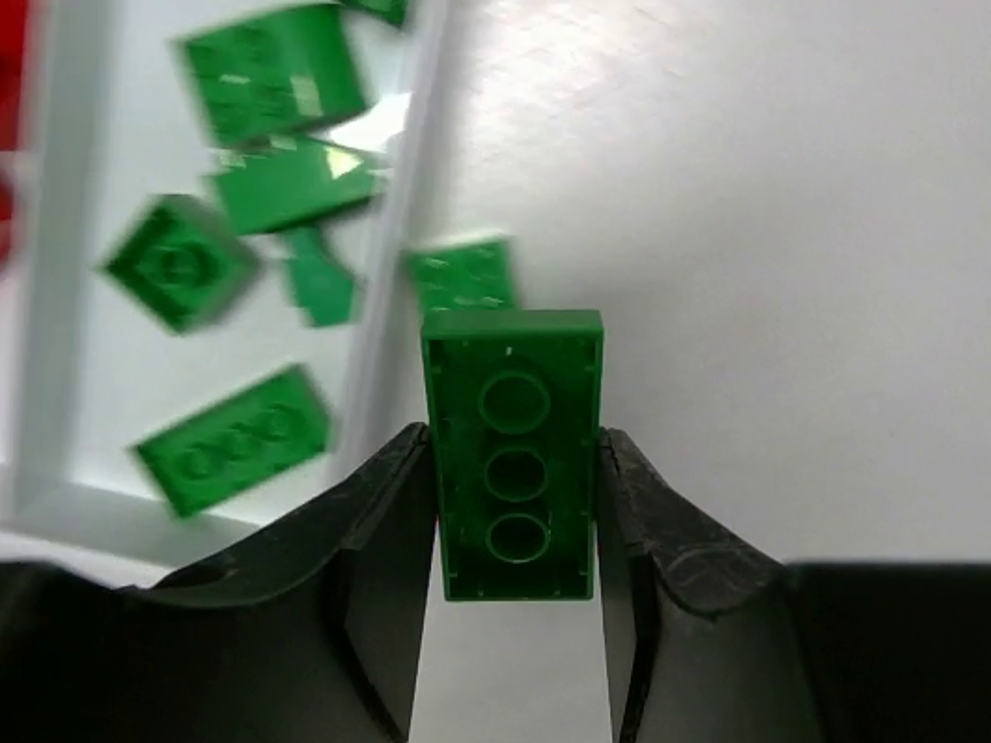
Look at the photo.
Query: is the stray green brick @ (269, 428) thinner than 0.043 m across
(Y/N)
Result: Y
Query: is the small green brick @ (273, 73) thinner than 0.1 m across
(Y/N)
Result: Y
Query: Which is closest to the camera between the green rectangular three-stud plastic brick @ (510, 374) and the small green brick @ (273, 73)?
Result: That's the green rectangular three-stud plastic brick.
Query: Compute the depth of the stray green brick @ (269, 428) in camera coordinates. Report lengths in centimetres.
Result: Close to 24.9 cm.
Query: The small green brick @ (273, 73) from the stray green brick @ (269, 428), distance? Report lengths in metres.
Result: I get 0.114 m.
